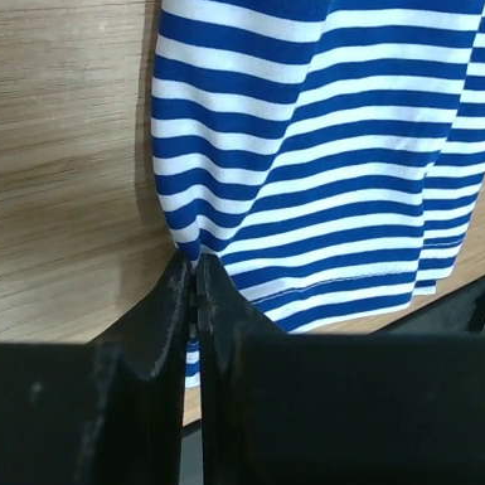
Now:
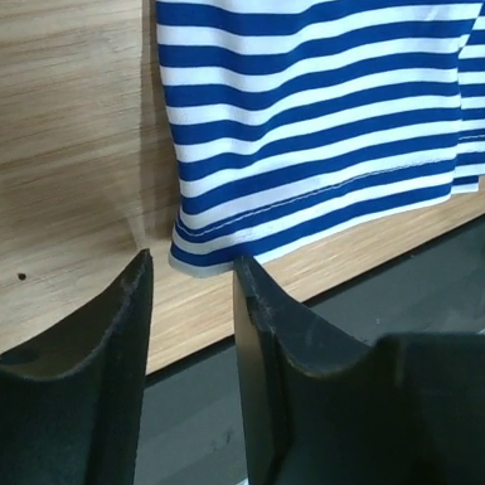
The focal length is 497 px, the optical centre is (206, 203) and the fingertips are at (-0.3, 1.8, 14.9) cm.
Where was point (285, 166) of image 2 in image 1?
[252, 270]
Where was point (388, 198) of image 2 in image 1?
[350, 303]
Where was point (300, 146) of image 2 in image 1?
[268, 254]
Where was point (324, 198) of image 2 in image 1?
[289, 300]
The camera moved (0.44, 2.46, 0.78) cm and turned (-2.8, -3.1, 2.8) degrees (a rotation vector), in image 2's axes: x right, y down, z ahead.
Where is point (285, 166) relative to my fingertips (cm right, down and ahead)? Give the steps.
Match in image 1: (252, 270)
Lens distortion: small
Corrected for the turn = (252, 270) rotated by (2.8, 3.1, -2.8) degrees = (282, 243)
Disparity in y = 243 - 166 = 77 px
Pixels from centre = 243 - 203 = 40 px
Depth = (focal length * move down - pixels from centre * move ahead) / disparity = (497 * 2.46 - 40 * 0.78) / 77 = (1222.62 - 31.2) / 77 = 1191.42 / 77 = 15.5 cm
Right of the camera = (x - centre x) * depth / focal length = (285 - 206) * 15.5 / 497 = 2.5 cm
Down from the camera = (y - centre y) * depth / focal length = (166 - 203) * 15.5 / 497 = -1.2 cm
From the fingertips = (right, down, depth) - fingertips = (2.5, -1.2, 15.5) - (-0.3, 1.8, 14.9) = (2.8, -3.0, 0.6) cm
Between the fingers? no
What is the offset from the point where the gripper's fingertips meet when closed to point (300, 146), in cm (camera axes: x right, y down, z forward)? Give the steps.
Match in image 1: (268, 254)
Lens distortion: small
Corrected for the turn = (268, 254) rotated by (2.8, 3.1, -2.8) degrees = (297, 226)
Disparity in y = 226 - 146 = 80 px
Pixels from centre = 226 - 203 = 23 px
Depth = (focal length * move down - pixels from centre * move ahead) / disparity = (497 * 2.46 - 23 * 0.78) / 80 = (1222.62 - 17.94) / 80 = 1204.68 / 80 = 15.1 cm
Right of the camera = (x - centre x) * depth / focal length = (300 - 206) * 15.1 / 497 = 2.9 cm
Down from the camera = (y - centre y) * depth / focal length = (146 - 203) * 15.1 / 497 = -1.7 cm
From the fingertips = (right, down, depth) - fingertips = (2.9, -1.7, 15.1) - (-0.3, 1.8, 14.9) = (3.2, -3.5, 0.2) cm
Between the fingers? no
